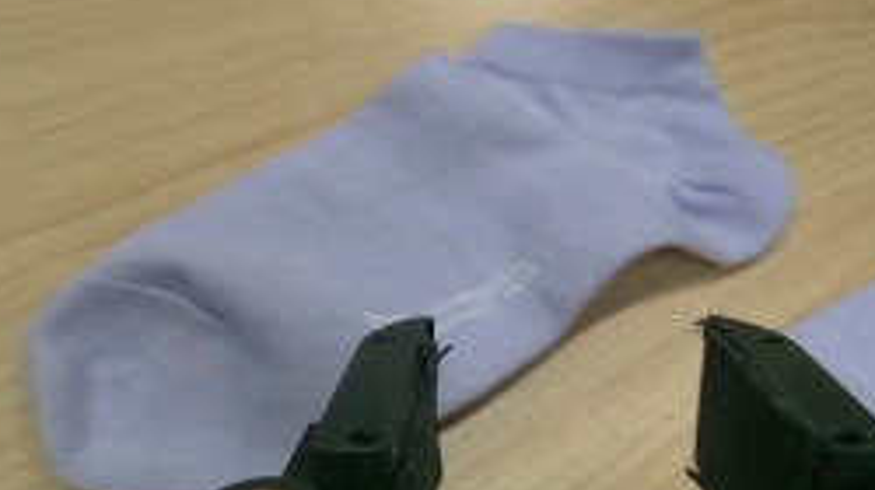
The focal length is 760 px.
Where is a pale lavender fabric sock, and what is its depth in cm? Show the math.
Location: (547, 155)
Edge pixels: (43, 436), (715, 91)
Apparent span = sqrt((715 - 43)^2 + (436 - 91)^2) = 755 px
Actual span ≈ 18.4 cm
Distance = focal length * actual span / apparent span = 760 * 18.4 / 755 = 18.5 cm
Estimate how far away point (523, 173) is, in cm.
18.9
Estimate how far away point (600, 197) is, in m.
0.182
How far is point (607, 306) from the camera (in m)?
0.181
